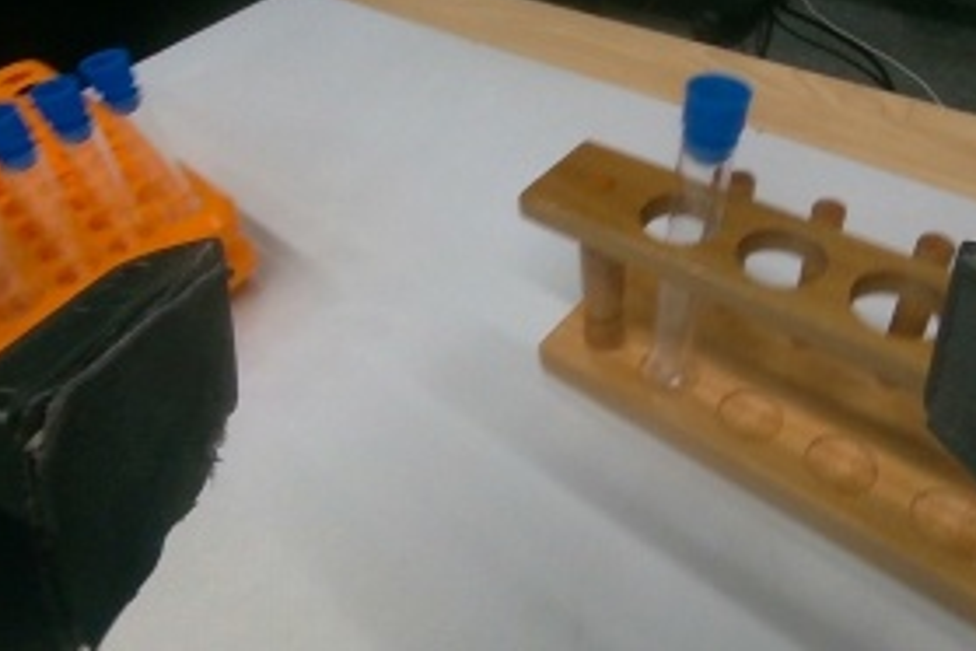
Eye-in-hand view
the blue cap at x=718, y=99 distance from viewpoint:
18 cm
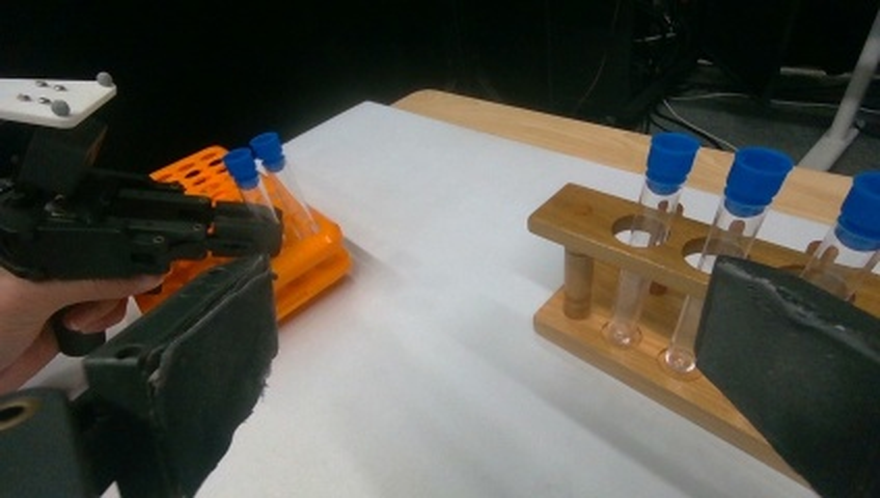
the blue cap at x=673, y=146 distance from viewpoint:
16 cm
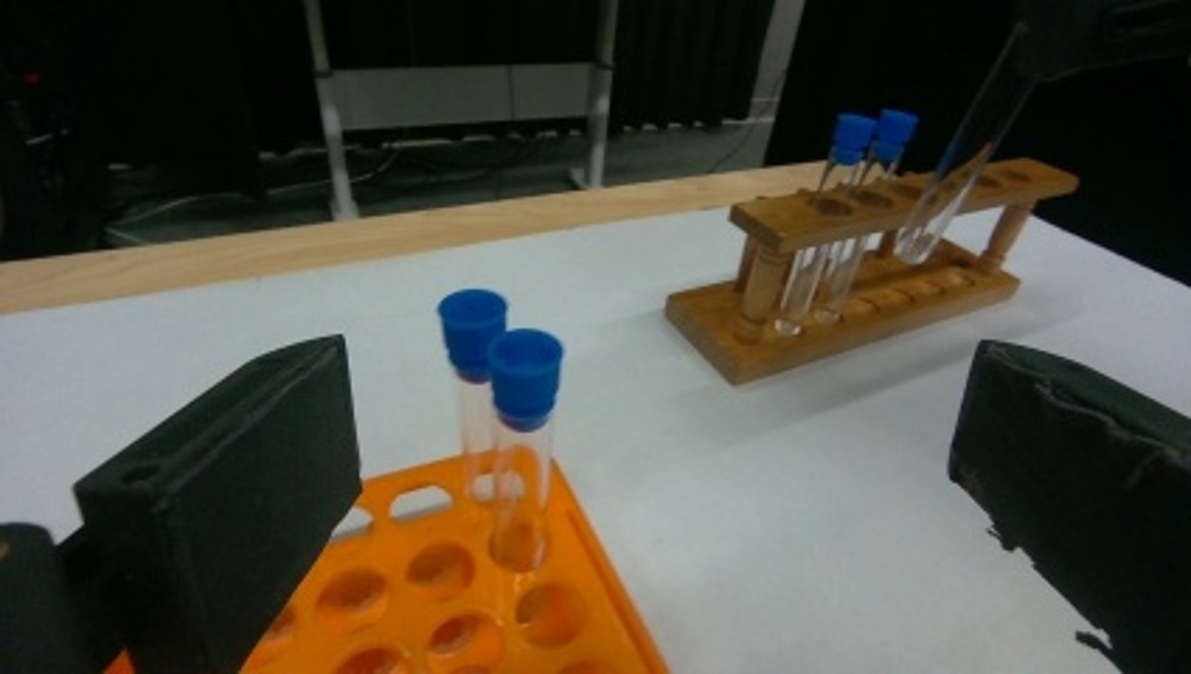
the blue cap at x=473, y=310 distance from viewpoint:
15 cm
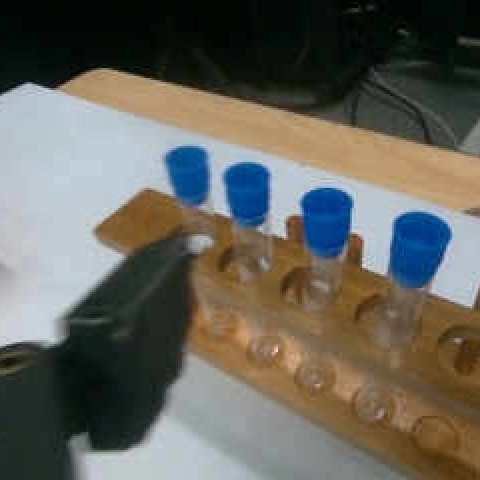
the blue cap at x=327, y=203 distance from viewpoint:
14 cm
